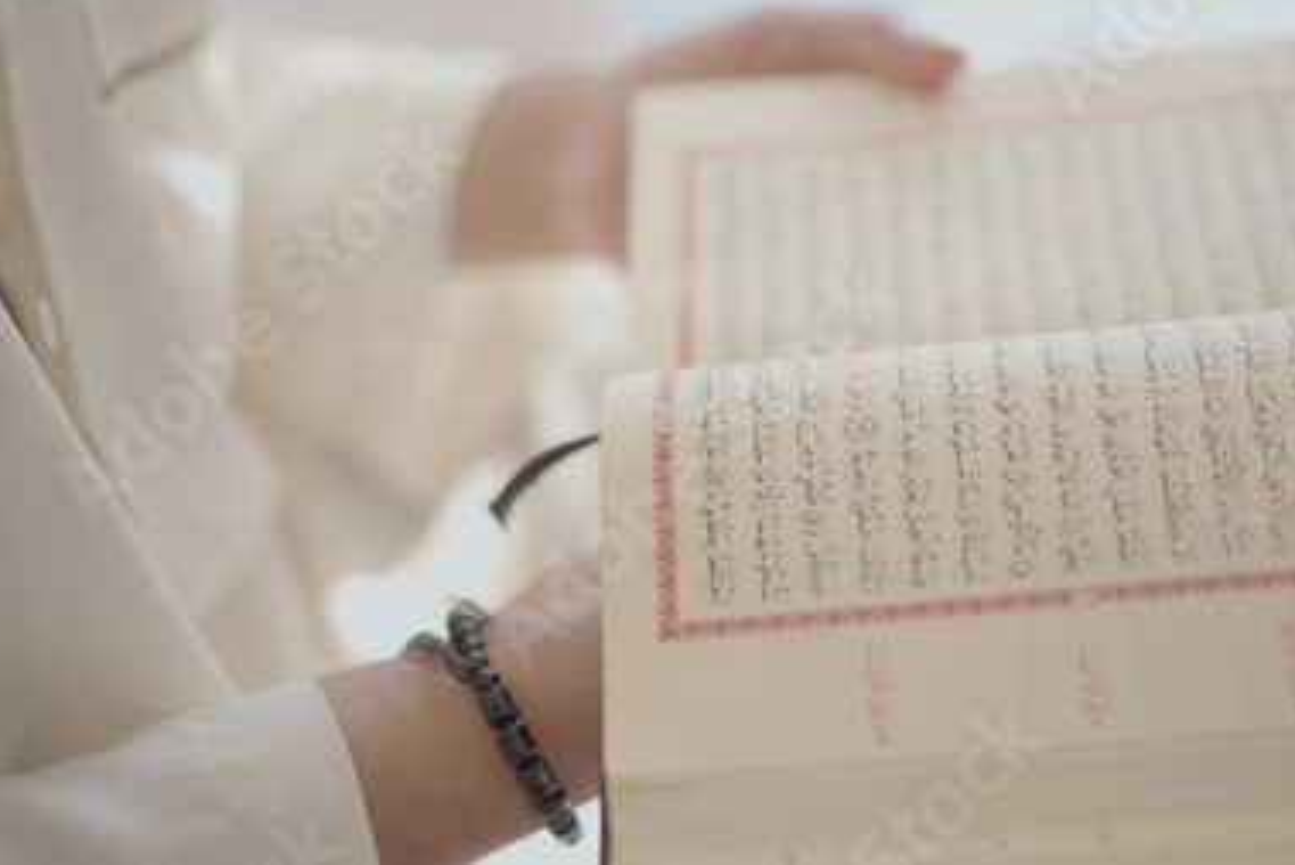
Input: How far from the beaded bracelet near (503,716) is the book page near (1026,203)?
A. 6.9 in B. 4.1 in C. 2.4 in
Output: A
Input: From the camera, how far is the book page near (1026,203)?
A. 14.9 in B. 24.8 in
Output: B
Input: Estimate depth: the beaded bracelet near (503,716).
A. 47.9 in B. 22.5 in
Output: B
